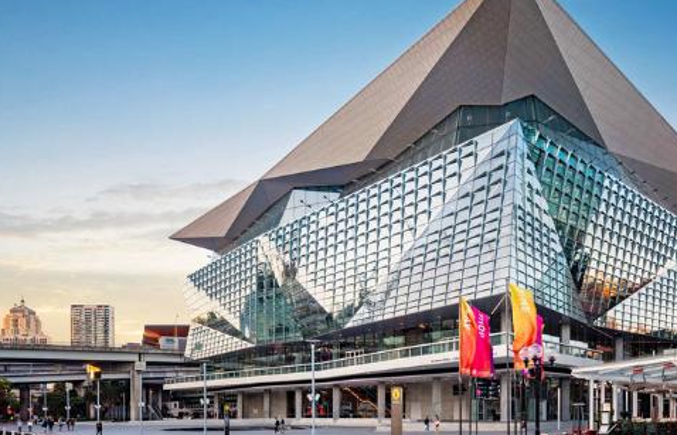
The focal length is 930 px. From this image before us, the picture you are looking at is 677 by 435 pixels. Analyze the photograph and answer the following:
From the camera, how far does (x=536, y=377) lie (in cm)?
3859

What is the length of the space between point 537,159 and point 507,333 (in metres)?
16.5

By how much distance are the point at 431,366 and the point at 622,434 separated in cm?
3670

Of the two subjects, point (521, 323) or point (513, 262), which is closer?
point (521, 323)

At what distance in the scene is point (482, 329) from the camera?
49306mm

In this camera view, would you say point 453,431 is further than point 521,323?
Yes

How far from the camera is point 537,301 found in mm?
76620

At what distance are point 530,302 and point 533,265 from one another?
3324 cm

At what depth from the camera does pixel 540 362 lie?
124ft

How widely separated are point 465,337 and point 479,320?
1677mm

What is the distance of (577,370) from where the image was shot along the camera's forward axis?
46572 millimetres

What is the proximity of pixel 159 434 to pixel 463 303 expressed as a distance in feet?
114

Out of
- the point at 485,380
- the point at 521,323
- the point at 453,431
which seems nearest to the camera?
the point at 521,323

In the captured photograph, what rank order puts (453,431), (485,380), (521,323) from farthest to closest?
(453,431) → (485,380) → (521,323)

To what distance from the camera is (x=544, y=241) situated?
78.3 m

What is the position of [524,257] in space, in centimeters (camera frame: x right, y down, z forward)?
(1495, 319, 7498)

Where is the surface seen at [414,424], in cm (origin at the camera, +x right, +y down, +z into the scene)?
(643, 1754, 7915)

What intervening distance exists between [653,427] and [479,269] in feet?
118

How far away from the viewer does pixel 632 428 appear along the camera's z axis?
1630 inches

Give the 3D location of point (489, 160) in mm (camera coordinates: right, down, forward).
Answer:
(12540, -4705, 77634)

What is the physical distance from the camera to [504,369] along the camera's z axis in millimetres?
74716

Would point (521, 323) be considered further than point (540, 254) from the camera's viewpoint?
No

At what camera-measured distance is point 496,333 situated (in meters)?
74.1
